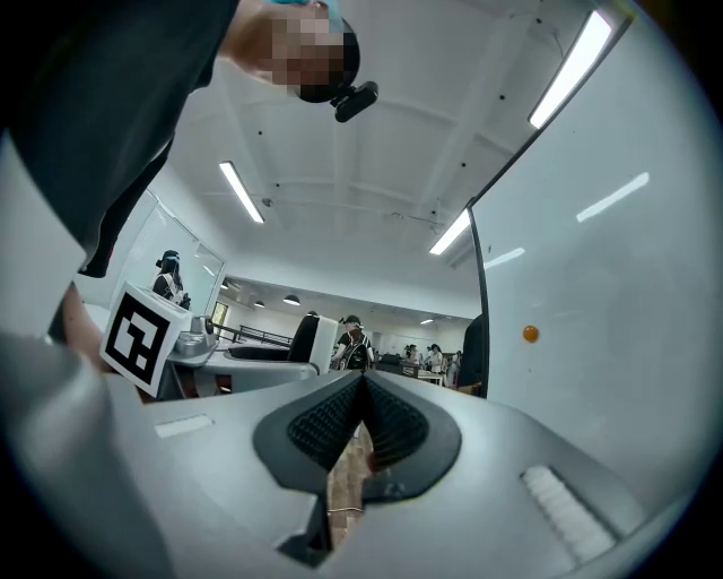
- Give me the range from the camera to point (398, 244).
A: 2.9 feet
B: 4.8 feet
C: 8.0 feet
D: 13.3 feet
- D
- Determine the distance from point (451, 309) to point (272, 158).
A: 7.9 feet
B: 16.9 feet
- B
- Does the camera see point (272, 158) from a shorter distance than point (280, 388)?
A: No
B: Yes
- A
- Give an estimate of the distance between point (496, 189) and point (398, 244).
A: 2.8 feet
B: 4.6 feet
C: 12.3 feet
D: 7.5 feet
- C
